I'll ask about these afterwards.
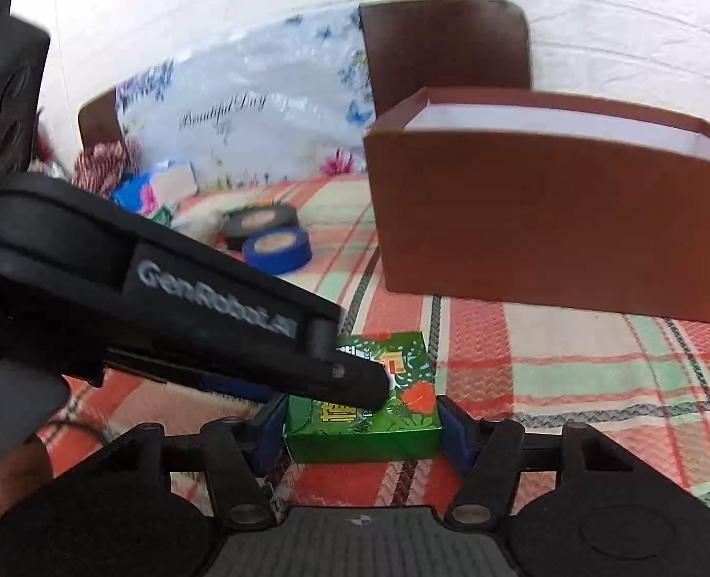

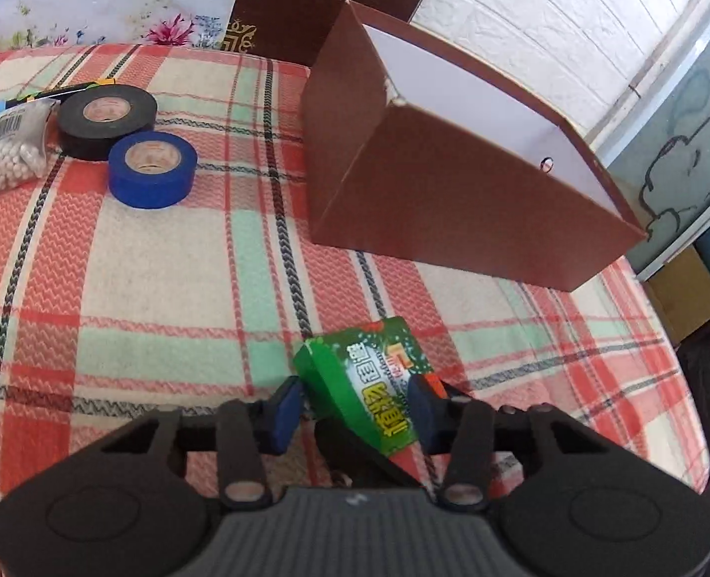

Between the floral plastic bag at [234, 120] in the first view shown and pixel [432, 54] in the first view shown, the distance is 304 mm.
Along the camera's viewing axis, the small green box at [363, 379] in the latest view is 150 mm out.
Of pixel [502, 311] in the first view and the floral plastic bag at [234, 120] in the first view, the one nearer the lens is pixel [502, 311] in the first view.
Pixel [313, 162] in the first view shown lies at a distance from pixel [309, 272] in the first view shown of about 298 mm.
